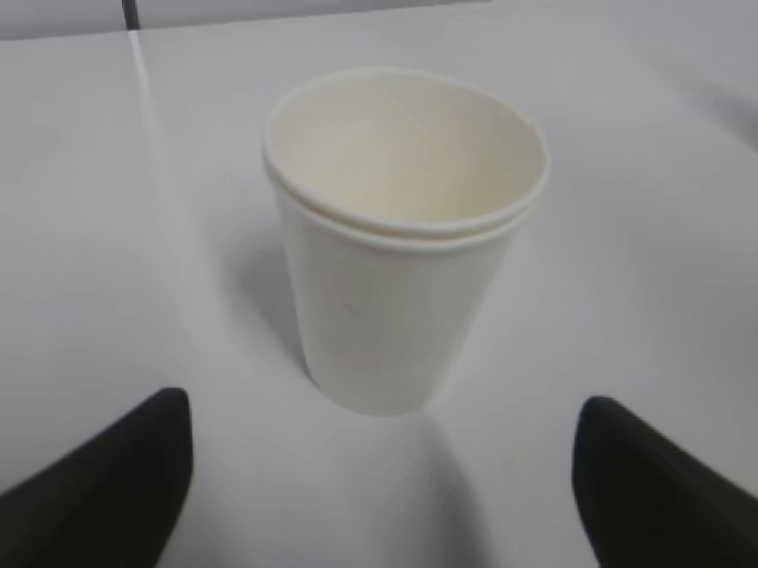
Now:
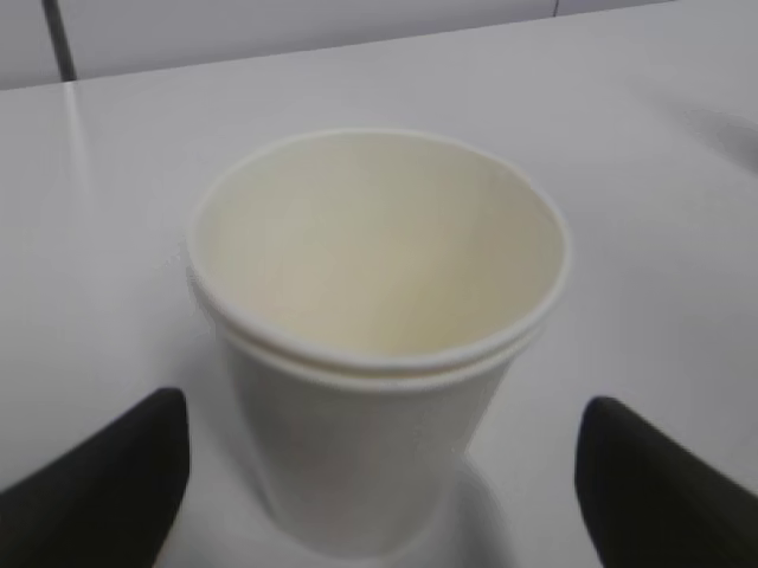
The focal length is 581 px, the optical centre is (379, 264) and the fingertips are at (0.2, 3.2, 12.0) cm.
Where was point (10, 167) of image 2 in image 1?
[87, 99]
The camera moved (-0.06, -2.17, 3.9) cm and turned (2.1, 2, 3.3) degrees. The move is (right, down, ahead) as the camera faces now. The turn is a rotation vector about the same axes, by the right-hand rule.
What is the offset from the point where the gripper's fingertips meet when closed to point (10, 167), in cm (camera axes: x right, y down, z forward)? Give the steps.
Match in image 1: (87, 99)
Lens distortion: small
Without the rotation = (87, 99) rotated by (-2.1, -2, -3.3) degrees = (55, 137)
Shift in x = 55 - 10 = 45 px
Pixels from centre = 55 - 379 = -324 px
Depth = (focal length × move right - pixels from centre × move ahead) / shift = (581 × (-0.06) - (-324) × 3.9) / 45 = (-34.86 - (-1263.6)) / 45 = 1228.74 / 45 = 27.3 cm
Right of the camera ≈ -17.1 cm
Down from the camera ≈ -4.5 cm
Offset = (right, down, depth) - fingertips = (-17.1, -4.5, 27.3) - (0.2, 3.2, 12.0) = (-17.3, -7.7, 15.3) cm
Is that point where the fingertips would close? no
